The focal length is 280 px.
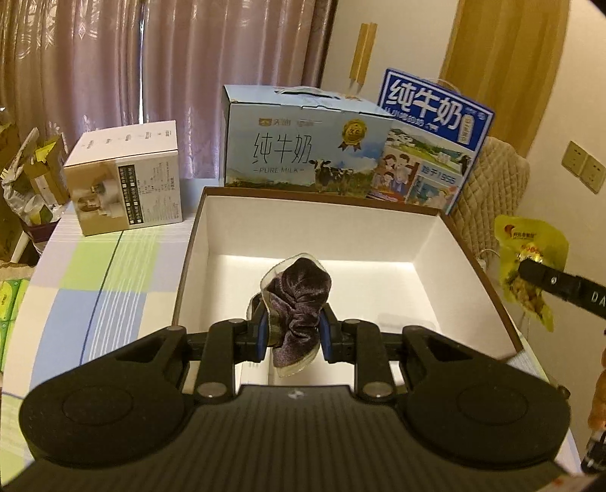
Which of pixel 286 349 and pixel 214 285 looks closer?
pixel 286 349

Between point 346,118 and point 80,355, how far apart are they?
1.636 feet

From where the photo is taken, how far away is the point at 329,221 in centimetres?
38.6

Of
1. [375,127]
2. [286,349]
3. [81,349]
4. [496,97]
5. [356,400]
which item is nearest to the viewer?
[356,400]

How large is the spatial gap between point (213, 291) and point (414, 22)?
79.2cm

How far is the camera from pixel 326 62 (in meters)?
1.12

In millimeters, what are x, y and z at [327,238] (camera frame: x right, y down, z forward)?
(43, -5, 407)

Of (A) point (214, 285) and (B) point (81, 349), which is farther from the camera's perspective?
(A) point (214, 285)

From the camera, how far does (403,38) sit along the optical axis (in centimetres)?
59.0

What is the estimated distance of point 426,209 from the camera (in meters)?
0.39

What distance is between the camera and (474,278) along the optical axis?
0.31 m

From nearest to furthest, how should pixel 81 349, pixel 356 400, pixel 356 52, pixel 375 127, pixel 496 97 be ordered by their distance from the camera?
pixel 356 400
pixel 81 349
pixel 375 127
pixel 496 97
pixel 356 52

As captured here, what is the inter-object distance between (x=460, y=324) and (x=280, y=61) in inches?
48.25

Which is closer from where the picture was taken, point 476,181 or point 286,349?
point 286,349

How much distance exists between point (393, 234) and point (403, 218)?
0.03 meters

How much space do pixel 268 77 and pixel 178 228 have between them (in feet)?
3.29

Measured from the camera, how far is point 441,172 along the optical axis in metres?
0.51

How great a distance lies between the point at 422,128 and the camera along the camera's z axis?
475 millimetres

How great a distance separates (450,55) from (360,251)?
500 millimetres

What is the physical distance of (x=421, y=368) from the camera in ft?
0.23

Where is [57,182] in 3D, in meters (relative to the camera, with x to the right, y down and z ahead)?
(-0.776, -0.191, 0.652)

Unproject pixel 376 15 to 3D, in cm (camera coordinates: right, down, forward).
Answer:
(26.0, -74.7, 68.3)

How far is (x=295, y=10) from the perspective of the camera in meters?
0.91
